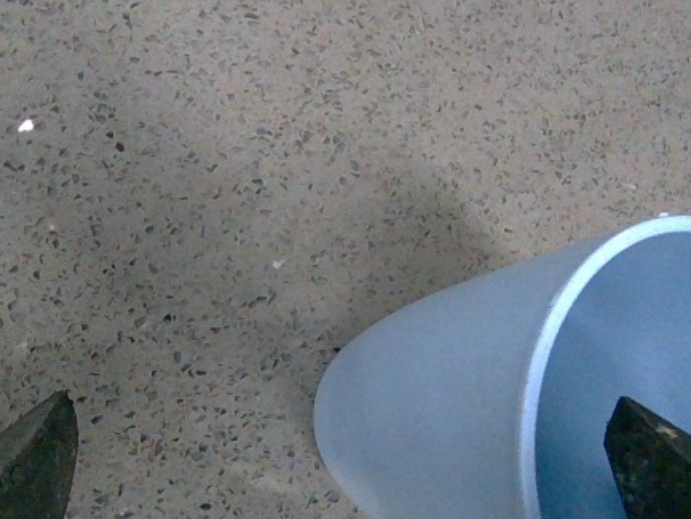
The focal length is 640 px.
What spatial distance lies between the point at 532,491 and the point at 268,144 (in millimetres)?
136

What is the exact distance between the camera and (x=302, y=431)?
0.601 feet

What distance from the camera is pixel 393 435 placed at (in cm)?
12.5

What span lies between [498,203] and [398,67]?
59mm

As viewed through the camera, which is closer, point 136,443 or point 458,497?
point 458,497

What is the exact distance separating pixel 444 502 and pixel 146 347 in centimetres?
9.4

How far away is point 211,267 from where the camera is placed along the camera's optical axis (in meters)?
0.18

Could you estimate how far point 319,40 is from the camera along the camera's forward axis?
0.693 ft

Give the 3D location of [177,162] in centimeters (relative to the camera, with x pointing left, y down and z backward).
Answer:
(4.8, -2.8, -18.1)

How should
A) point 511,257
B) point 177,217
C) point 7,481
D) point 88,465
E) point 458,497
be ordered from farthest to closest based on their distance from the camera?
point 511,257, point 177,217, point 88,465, point 458,497, point 7,481

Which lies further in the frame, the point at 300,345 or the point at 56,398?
the point at 300,345

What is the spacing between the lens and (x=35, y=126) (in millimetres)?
165

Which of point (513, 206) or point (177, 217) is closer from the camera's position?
point (177, 217)

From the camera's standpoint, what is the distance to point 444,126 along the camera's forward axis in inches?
8.98

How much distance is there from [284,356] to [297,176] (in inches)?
2.18

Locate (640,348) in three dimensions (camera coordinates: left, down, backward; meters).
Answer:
(-0.067, 0.021, -0.151)

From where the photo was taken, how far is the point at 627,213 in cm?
26.3

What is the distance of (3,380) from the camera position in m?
0.15

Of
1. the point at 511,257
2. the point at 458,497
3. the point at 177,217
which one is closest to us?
the point at 458,497

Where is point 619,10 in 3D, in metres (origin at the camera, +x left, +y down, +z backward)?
(-0.113, -0.103, -0.283)

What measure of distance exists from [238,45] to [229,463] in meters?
0.12

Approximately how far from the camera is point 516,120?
0.801 feet

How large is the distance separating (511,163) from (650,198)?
0.07 meters
